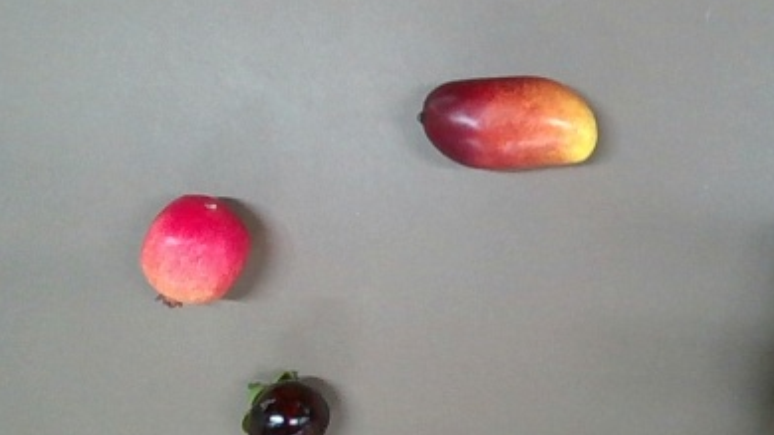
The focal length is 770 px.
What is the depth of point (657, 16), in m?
0.555
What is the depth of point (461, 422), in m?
0.596
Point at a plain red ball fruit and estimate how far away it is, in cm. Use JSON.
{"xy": [193, 257], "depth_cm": 53.9}
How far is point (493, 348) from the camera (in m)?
0.588
